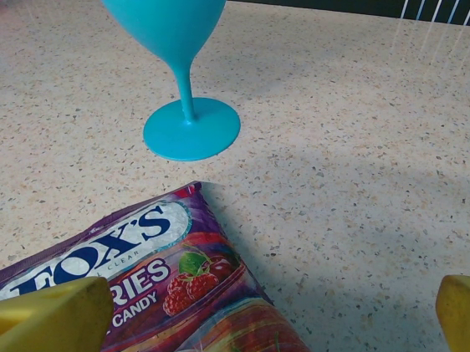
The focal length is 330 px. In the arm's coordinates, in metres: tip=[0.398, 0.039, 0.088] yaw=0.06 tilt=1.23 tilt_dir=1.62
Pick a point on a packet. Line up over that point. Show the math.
Packet: pixel (192, 308)
Where the gripper would land: (269, 344)
Gap right in the picture ≈ -0.032 m
Gap up in the picture ≈ 0.012 m
Picture right, in the arm's axes = (cos(yaw), sin(yaw)) = (cos(0.06), sin(0.06)) = (0.998, 0.060)
Picture up, in the arm's axes = (-sin(yaw), cos(yaw)) = (-0.060, 0.998)
Move = gap right × picture right + gap up × picture up = -0.032 × (0.998, 0.060) + 0.012 × (-0.060, 0.998) = (-0.033, 0.010) m
New position = tip + move = (0.398, 0.039) + (-0.033, 0.010) = (0.365, 0.049) m
Distance to move = √((-0.033)² + 0.010²) = 0.034 m
Lined up to begin with (within 0.02 m)? 0.034 ≥ 0.02, so no
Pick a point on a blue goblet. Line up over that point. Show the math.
Blue goblet: pixel (170, 7)
Where the gripper would land: (269, 344)
Gap right in the picture ≈ -0.050 m
Gap up in the picture ≈ 0.127 m
Picture right, in the arm's axes = (cos(yaw), sin(yaw)) = (cos(0.06), sin(0.06)) = (0.998, 0.060)
Picture up, in the arm's axes = (-sin(yaw), cos(yaw)) = (-0.060, 0.998)
Move = gap right × picture right + gap up × picture up = -0.050 × (0.998, 0.060) + 0.127 × (-0.060, 0.998) = (-0.058, 0.124) m
New position = tip + move = (0.398, 0.039) + (-0.058, 0.124) = (0.340, 0.163) m
Distance to move = √((-0.058)² + 0.124²) = 0.137 m
Lined up to begin with (within 0.02 m)? 0.137 ≥ 0.02, so no
